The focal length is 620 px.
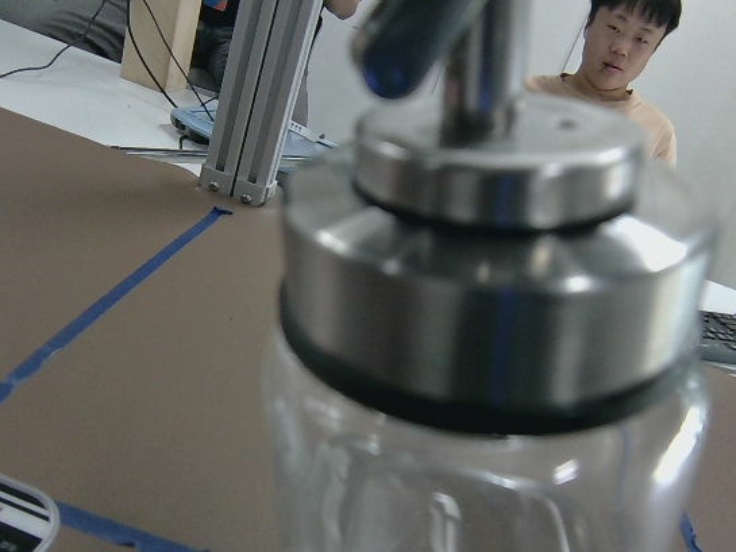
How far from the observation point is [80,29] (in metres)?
1.348

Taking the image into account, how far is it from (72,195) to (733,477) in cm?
56.8

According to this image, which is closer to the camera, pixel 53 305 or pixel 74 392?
pixel 74 392

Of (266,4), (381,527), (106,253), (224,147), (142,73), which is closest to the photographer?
(381,527)

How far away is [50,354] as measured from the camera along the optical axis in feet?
1.163

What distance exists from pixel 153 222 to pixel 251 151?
4.48 inches

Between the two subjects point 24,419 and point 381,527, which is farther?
point 24,419

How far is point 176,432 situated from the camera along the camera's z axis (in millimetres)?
329

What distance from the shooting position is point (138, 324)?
401 mm

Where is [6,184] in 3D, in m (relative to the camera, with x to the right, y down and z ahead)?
(-0.289, -0.073, 0.510)

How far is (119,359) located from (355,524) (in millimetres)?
195

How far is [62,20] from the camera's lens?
4.415ft

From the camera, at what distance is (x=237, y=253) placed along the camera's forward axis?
52.3 cm

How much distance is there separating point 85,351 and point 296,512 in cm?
17.7

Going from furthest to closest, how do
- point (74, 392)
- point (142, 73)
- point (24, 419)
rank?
point (142, 73) → point (74, 392) → point (24, 419)

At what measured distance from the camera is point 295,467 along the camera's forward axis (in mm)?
276

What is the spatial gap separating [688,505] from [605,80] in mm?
1358

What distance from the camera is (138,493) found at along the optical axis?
290mm

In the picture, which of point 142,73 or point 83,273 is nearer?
point 83,273

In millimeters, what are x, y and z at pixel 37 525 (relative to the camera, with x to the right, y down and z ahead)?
(-125, 95, 239)

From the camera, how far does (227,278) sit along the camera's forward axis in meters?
0.484

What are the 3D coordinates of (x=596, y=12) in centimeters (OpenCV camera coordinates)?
(55.8, -64.5, 152.1)

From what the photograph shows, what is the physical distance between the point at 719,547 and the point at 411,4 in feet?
1.210
